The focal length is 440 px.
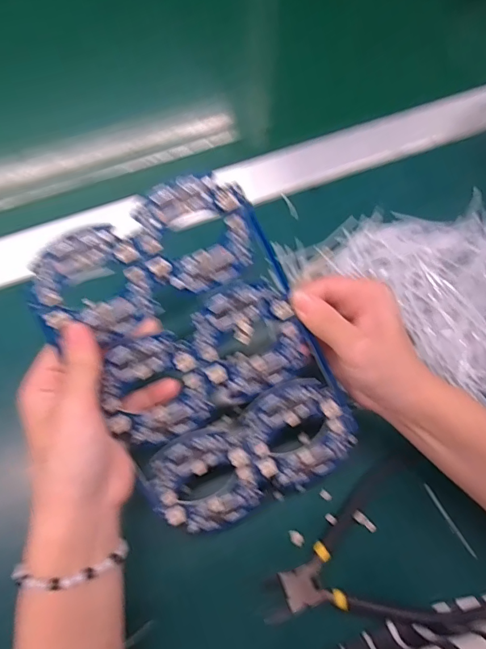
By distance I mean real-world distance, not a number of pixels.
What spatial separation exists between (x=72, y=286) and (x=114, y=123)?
3.155 ft

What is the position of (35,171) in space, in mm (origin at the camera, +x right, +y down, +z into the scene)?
(-187, -138, 398)

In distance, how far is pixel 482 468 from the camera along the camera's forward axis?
0.270 metres

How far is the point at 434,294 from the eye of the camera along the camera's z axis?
1.195 feet

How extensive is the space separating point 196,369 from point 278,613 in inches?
6.86

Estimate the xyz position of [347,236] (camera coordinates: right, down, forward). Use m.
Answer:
(0.090, -0.076, 0.380)

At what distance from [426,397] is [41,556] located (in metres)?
0.227

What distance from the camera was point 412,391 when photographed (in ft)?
0.845

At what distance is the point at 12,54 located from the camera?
919mm

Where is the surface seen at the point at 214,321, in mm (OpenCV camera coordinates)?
(-17, -2, 259)

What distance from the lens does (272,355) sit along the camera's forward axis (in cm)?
26.6

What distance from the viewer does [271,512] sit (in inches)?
12.43

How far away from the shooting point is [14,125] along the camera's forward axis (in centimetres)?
100.7

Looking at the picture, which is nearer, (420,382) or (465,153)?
(420,382)

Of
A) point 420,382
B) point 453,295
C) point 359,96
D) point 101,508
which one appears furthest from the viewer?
point 359,96

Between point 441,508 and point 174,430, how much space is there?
207mm

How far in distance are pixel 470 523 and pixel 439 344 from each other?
13.2 cm

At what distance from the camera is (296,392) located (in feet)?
0.895

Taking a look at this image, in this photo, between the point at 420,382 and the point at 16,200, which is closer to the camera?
the point at 420,382

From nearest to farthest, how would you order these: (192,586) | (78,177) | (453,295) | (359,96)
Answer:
(192,586)
(453,295)
(78,177)
(359,96)

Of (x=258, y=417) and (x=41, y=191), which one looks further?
(x=41, y=191)

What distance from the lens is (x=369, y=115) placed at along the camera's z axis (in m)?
0.809

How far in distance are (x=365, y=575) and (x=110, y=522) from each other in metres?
0.184
